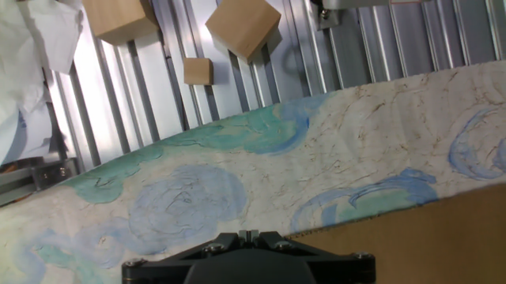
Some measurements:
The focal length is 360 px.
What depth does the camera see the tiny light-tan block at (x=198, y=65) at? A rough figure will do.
42 centimetres
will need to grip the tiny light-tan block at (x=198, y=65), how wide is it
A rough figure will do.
3 centimetres
